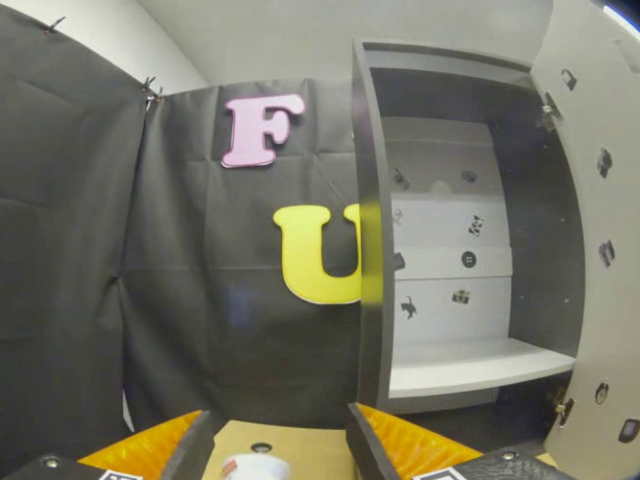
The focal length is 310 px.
Checking: how far is the point at 273,93 from my camera right now? (Unit: mm) around 1046 mm
The point at 238,381 — depth? (Unit: mm) around 786 mm
How big is the depth gap between the point at 262,192 and the point at 465,93? (Unit: mm) around 378 mm
How far back from the lens is the point at 41,251? (Unit: mm) around 536 mm
Tell me if the point at 33,268 is beyond 1000 mm from the camera. Write 1 for yes and 0 for no. 0
Judge whether the point at 487,88 lies more than 800 mm away from the camera. Write 1 for yes and 0 for no. 0
